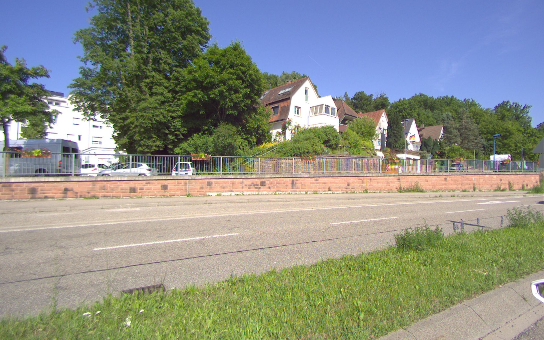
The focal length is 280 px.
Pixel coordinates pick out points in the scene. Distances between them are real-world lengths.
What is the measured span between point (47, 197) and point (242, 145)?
57.4 feet

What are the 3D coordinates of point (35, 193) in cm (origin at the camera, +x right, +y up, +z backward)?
(-1006, -88, -1177)

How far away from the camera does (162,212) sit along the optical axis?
31.4 feet

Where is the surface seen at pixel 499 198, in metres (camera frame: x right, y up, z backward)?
(13.42, -1.52, -16.62)

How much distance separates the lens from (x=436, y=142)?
60888mm

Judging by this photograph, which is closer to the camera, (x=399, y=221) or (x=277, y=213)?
(x=399, y=221)

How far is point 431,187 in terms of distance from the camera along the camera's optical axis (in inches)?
857

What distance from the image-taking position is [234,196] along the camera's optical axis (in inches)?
551

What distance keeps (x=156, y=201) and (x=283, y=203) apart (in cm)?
537

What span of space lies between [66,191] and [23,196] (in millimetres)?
1465

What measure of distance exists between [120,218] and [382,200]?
11909mm

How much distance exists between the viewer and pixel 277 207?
11.1m

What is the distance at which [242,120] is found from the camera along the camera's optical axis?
3014 cm

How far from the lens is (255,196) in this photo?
14.0m

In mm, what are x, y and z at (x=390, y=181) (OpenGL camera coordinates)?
(8479, -659, -20371)

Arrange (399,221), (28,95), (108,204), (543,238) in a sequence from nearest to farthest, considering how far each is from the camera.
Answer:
(543,238) → (399,221) → (108,204) → (28,95)

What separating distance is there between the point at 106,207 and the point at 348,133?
24.8m

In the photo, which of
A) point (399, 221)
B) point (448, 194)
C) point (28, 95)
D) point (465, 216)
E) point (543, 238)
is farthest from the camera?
point (448, 194)

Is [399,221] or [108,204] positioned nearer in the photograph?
[399,221]

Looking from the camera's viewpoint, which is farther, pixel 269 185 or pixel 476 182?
pixel 476 182

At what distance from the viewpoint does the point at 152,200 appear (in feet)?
39.3

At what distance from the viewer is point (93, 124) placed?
162 ft

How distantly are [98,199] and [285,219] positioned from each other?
27.7ft
